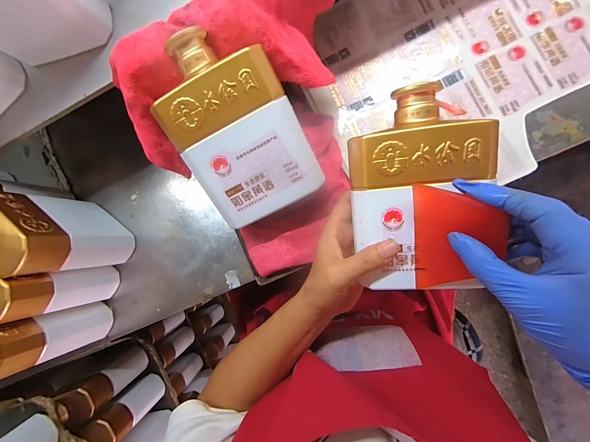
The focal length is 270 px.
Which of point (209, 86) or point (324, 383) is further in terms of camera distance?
point (324, 383)

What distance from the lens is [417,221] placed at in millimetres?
212

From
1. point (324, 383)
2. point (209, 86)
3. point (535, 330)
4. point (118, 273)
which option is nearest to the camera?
point (535, 330)

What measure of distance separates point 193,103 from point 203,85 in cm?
1.7

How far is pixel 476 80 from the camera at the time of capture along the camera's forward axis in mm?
321

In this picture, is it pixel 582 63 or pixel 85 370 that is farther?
pixel 85 370

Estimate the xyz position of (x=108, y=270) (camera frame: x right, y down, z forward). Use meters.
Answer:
(-0.266, 0.070, 0.378)

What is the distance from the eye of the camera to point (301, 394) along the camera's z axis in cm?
24.9

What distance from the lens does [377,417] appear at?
18.5 centimetres

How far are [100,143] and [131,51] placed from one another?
0.756 feet

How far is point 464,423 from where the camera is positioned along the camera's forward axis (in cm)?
21.6

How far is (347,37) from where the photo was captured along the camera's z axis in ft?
1.145

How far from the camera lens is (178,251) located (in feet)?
1.223

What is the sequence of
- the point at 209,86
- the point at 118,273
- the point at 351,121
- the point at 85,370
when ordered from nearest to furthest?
the point at 209,86
the point at 351,121
the point at 118,273
the point at 85,370

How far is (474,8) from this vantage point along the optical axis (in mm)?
325

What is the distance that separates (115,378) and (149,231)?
30.4cm

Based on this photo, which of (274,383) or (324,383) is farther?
(274,383)

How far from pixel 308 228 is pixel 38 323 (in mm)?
324

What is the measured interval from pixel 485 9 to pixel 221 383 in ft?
1.786

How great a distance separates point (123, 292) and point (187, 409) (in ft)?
0.650

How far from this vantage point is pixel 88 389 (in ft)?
1.418

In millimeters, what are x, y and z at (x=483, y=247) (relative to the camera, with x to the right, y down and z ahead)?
(128, 18, 180)

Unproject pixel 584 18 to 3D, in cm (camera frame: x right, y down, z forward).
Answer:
(33.2, -23.3, 30.5)
